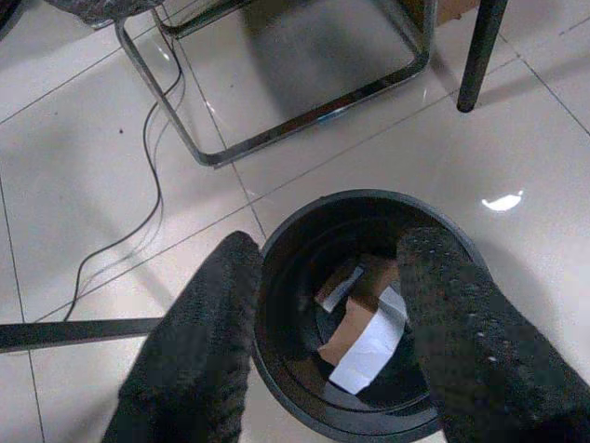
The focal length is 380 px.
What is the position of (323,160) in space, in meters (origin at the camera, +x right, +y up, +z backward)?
(0.054, 0.116, -0.724)

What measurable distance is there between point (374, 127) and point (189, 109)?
40.5 cm

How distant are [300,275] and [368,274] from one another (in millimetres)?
133

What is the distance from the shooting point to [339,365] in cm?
53.2

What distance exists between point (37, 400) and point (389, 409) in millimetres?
710

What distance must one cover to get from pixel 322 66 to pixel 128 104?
45.3cm

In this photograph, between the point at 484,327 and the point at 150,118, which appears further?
the point at 150,118

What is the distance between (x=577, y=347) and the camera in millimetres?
545

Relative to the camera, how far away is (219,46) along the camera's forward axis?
857mm

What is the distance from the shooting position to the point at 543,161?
623mm

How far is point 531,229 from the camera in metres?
0.60

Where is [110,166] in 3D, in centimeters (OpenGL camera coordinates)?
(-41.2, 12.3, -84.8)

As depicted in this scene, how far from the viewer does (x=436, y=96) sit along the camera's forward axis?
2.279 feet

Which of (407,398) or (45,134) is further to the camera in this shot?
(45,134)

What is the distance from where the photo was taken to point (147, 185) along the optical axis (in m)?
0.81

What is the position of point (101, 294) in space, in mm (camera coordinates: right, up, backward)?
(-395, -150, -777)

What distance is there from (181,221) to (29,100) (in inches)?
22.40

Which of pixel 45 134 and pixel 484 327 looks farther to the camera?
pixel 45 134

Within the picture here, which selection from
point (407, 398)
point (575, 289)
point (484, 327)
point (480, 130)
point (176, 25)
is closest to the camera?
point (484, 327)

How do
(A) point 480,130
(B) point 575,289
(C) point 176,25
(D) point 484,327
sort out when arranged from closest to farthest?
(D) point 484,327 → (B) point 575,289 → (A) point 480,130 → (C) point 176,25

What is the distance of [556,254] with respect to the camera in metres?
0.58

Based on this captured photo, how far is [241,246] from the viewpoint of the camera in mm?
87

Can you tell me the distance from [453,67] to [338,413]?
0.63m
